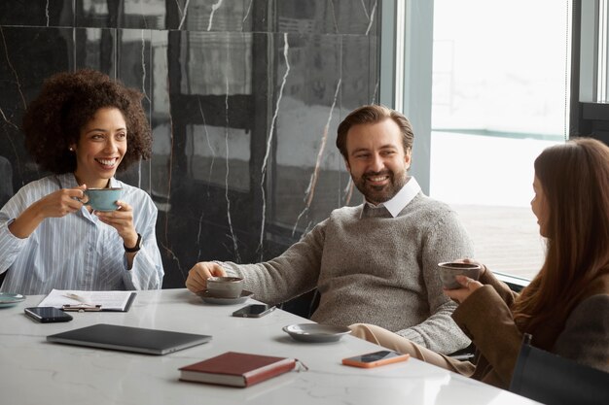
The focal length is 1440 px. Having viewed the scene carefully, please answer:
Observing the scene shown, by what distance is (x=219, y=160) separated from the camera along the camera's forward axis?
7077mm

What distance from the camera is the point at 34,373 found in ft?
9.82

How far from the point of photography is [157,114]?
6.84 m

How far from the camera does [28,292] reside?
489cm

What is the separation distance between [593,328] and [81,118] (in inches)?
98.1

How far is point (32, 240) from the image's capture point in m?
4.86

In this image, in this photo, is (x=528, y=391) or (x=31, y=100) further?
(x=31, y=100)

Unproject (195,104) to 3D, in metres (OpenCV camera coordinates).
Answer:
(-0.53, -0.47, 6.96)

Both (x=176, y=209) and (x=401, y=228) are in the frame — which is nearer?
(x=401, y=228)

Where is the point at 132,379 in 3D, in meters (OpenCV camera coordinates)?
(-0.35, 0.36, 2.93)

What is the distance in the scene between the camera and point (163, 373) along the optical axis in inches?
118

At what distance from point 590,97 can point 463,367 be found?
165 centimetres

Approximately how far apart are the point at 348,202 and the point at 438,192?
0.52 meters

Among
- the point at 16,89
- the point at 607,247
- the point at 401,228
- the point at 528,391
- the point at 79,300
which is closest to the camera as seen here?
the point at 528,391

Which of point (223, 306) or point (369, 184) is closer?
point (223, 306)

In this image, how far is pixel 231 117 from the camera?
708 centimetres

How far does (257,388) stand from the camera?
9.28 feet

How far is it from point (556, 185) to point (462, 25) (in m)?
3.53

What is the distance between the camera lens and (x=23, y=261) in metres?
4.87

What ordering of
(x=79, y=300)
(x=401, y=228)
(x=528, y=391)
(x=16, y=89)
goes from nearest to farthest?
1. (x=528, y=391)
2. (x=79, y=300)
3. (x=401, y=228)
4. (x=16, y=89)

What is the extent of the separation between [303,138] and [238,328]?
12.3 ft

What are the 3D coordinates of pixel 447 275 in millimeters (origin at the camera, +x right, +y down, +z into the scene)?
(372, 189, 3730)

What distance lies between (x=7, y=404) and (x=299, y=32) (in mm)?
4778
